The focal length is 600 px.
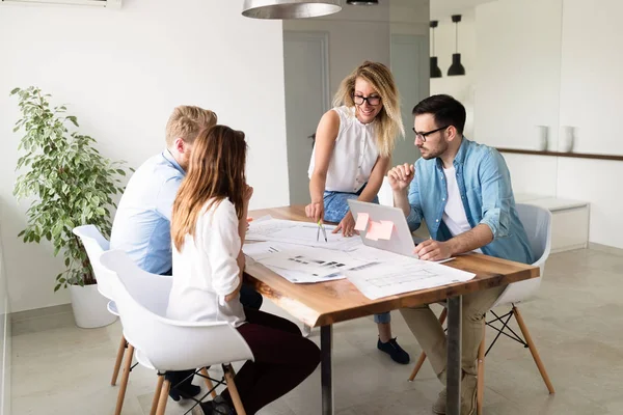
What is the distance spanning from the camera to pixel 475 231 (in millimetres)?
2102

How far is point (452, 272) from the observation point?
184cm

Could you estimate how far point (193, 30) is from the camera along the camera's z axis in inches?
157

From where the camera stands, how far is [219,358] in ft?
5.95

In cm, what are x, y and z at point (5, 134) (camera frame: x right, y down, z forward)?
(-184, -44, 358)

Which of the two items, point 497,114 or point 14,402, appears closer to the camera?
point 14,402

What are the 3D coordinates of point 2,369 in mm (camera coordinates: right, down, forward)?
(-1403, 738, 2707)

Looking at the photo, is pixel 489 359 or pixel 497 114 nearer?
pixel 489 359

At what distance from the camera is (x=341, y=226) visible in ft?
7.97

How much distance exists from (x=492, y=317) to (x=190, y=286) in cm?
228

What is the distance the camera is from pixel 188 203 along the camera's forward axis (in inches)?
73.1

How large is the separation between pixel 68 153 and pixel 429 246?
7.54ft

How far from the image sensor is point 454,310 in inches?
76.2

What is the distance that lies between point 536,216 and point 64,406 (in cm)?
226

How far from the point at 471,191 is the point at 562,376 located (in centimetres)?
110

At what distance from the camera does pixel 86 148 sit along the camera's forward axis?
374 centimetres

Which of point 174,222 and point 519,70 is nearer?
point 174,222

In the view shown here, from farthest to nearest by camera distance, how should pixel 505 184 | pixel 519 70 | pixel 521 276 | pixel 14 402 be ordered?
pixel 519 70
pixel 14 402
pixel 505 184
pixel 521 276

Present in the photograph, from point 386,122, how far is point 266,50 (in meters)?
1.78

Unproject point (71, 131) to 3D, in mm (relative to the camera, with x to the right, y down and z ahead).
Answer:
(-1503, -477, 3727)

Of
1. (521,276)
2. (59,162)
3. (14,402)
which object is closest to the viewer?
(521,276)

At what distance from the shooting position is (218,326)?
1.73 metres

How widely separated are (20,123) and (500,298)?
292 cm
